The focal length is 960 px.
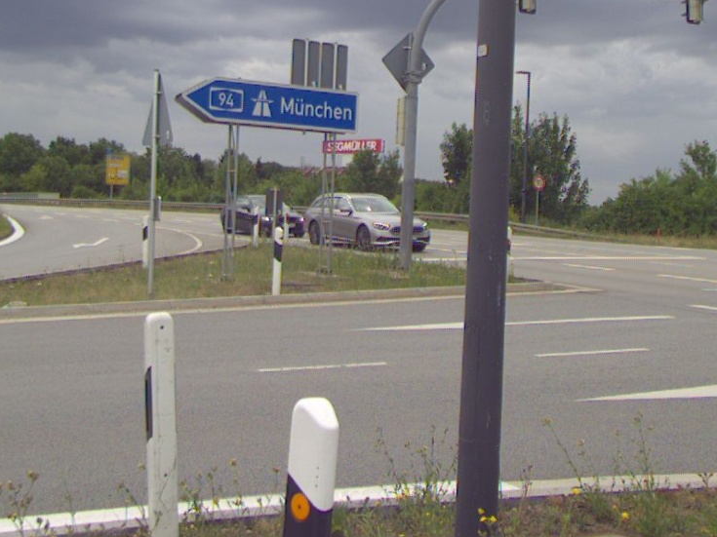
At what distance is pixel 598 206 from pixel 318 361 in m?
38.6

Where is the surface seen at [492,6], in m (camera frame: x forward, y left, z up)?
(3.33, -0.47, 0.88)

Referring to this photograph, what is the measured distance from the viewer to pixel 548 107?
48.8 metres

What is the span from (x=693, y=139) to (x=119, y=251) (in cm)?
3158

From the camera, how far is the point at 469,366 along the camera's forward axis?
28.2 feet

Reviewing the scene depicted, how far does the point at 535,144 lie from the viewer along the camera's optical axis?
48757 millimetres

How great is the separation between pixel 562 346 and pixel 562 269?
9.14m

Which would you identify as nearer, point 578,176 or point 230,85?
point 230,85

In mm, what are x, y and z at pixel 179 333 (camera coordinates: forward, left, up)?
(10238, 1921, -673)

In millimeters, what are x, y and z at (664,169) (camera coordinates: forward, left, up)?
(44704, -14016, 4421)

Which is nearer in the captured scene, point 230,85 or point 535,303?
point 535,303

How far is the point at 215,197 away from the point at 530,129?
29978 millimetres

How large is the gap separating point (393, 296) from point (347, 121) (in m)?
5.28

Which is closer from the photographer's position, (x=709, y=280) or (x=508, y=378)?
(x=508, y=378)

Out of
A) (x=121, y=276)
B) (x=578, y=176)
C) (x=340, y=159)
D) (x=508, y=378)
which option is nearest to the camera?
(x=508, y=378)

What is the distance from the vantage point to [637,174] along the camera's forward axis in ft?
146

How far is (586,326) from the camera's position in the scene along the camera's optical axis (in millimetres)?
11464

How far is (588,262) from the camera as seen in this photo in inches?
826

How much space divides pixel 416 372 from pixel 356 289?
624 centimetres

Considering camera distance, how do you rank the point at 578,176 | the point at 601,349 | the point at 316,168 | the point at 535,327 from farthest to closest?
the point at 316,168, the point at 578,176, the point at 535,327, the point at 601,349

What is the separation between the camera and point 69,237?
26.4m

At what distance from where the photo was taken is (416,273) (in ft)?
55.4

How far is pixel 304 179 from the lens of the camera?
6914 cm
